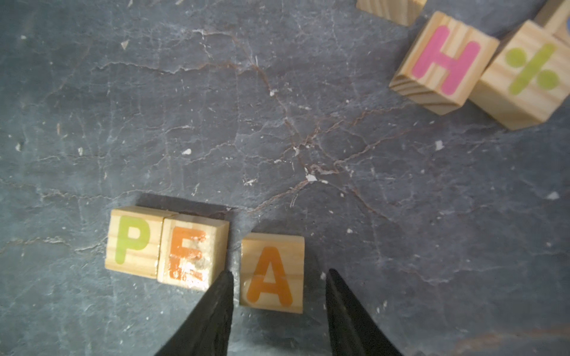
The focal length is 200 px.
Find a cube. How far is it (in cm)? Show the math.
Location: (194, 236)
Endpoints: (160, 248), (225, 256)
Apparent span = sqrt((225 - 160)^2 + (256 - 248)^2) = 65 px
True span: about 3.2 cm
Depth = focal length * true span / apparent span = 200 * 3.2 / 65 = 9.8 cm
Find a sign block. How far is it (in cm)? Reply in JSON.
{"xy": [135, 225], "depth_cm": 10.2}
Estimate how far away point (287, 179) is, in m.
0.108
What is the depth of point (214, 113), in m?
0.114
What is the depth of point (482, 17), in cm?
9.9
